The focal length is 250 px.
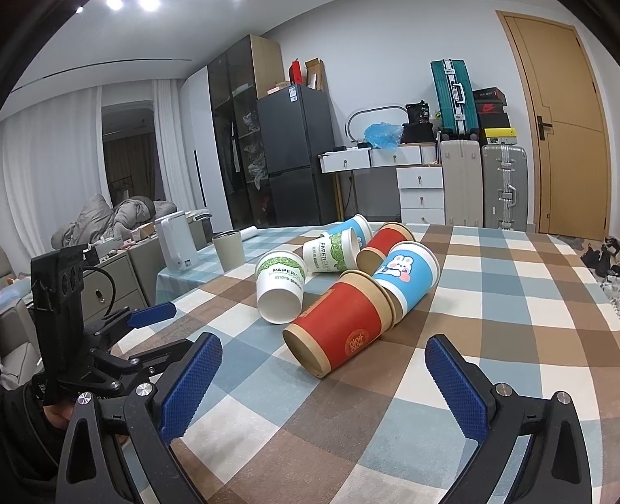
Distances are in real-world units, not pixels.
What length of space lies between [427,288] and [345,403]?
16.3cm

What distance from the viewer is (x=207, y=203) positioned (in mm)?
3136

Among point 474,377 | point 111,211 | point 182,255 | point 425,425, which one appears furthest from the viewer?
point 111,211

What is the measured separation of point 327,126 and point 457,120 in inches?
48.24

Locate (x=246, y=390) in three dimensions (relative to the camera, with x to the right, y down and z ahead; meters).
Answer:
(-0.060, 0.126, 0.199)

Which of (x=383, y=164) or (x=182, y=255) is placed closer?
(x=182, y=255)

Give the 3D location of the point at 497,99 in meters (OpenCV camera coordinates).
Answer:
(1.408, -1.214, 1.222)

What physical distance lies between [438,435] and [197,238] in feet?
4.383

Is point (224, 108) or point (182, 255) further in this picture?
point (224, 108)

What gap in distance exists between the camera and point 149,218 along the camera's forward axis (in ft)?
5.383

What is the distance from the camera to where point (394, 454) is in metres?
0.117

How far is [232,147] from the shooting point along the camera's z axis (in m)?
2.651

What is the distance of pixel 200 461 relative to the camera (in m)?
0.125

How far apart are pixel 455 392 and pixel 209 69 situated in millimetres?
3647

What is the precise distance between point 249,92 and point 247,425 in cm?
290.0

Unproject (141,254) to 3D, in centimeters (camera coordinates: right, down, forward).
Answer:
(-79.1, -0.2, 97.0)

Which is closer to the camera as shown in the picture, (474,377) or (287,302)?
(474,377)

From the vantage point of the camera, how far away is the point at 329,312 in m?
0.203

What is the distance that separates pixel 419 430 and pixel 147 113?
4.592 m

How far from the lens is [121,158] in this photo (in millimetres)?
3186

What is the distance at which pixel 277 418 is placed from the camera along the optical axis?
0.542 feet

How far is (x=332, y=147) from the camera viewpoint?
2.279m

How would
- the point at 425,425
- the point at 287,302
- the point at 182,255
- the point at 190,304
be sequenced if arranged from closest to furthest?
the point at 425,425, the point at 287,302, the point at 190,304, the point at 182,255
